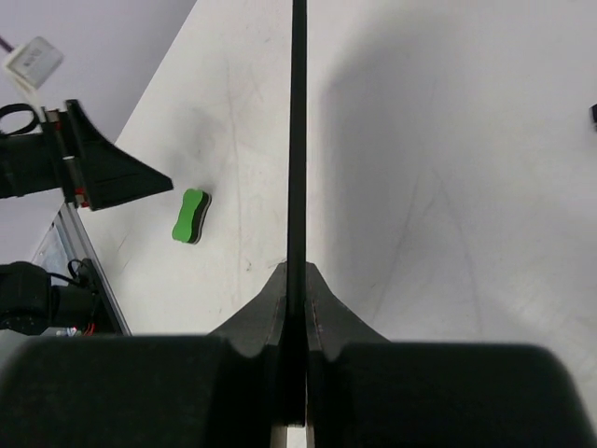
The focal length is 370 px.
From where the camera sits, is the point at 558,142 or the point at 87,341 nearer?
the point at 87,341

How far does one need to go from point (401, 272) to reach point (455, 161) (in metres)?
0.104

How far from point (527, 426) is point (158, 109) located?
0.697 meters

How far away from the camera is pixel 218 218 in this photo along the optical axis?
1.531ft

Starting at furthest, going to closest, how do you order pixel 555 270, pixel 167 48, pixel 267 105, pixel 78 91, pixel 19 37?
pixel 167 48 → pixel 78 91 → pixel 19 37 → pixel 267 105 → pixel 555 270

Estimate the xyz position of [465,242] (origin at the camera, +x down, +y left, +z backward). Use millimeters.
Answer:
(11, -132, -287)

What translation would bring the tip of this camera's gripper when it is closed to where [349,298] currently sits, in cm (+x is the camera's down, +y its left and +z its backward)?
(4.6, -4.7, -18.4)

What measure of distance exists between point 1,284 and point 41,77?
0.940 ft

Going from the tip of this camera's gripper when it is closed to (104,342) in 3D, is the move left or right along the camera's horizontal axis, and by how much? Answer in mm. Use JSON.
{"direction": "left", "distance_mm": 17}

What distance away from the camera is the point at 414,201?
32.0cm

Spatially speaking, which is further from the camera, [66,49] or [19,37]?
[66,49]

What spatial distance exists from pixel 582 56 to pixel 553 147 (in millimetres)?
73

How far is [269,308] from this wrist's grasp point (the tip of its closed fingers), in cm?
5.5

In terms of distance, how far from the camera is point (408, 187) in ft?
1.072

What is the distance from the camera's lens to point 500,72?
304 millimetres

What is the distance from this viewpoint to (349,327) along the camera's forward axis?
0.083 meters

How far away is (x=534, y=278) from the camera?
25.4cm

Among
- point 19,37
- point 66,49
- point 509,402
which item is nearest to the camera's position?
point 509,402

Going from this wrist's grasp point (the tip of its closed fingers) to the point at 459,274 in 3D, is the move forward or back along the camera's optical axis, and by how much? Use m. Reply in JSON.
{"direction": "forward", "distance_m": 0.134}

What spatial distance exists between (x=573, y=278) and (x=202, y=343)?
28.4 cm

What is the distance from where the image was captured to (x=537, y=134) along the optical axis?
27.5cm

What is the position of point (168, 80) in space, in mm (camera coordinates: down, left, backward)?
(-262, 232, -640)

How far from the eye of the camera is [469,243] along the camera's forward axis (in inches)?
11.20

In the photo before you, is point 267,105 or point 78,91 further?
point 78,91

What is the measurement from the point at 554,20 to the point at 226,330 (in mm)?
358

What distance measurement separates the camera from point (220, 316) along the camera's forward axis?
1.387 feet

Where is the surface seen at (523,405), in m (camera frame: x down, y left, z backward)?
(0.015, -0.019, -0.030)
